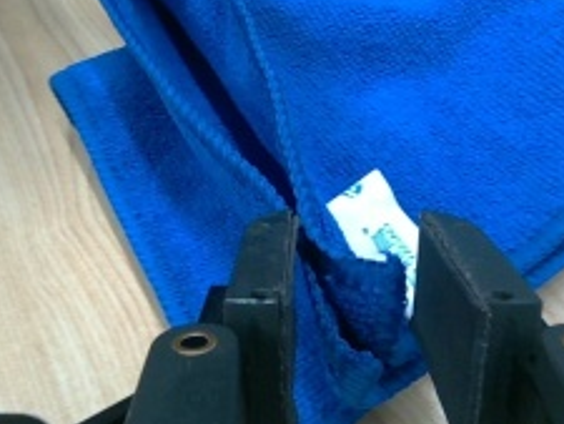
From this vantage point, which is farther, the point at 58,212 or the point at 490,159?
the point at 58,212

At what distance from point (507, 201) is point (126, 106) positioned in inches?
4.53

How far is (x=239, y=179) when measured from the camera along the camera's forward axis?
11.7cm

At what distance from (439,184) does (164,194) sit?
0.075m

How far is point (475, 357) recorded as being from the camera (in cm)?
7.0

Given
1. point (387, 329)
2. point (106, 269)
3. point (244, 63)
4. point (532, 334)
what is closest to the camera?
point (532, 334)

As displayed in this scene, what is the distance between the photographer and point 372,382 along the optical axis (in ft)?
0.321

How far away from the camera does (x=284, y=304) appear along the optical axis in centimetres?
6.9

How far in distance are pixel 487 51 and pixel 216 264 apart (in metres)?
0.100

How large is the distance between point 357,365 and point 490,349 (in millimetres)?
30

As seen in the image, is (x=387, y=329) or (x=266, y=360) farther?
(x=387, y=329)

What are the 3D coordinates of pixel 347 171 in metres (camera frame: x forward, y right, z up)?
(0.148, 0.018, 0.011)

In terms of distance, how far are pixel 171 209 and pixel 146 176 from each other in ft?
0.054

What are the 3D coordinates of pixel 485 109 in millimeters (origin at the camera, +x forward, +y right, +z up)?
(149, 57, 29)

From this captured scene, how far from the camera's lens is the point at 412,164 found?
146 millimetres

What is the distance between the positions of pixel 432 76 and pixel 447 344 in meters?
0.102

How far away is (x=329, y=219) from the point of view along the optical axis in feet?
0.401

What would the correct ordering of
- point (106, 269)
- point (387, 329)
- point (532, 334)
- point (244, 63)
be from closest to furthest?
point (532, 334), point (387, 329), point (244, 63), point (106, 269)

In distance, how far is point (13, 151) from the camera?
0.194 meters

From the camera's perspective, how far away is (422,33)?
16.3 cm

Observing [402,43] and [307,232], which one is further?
[402,43]

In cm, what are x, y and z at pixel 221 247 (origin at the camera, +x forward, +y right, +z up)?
(13.2, -1.4, -0.9)

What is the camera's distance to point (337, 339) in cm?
9.5
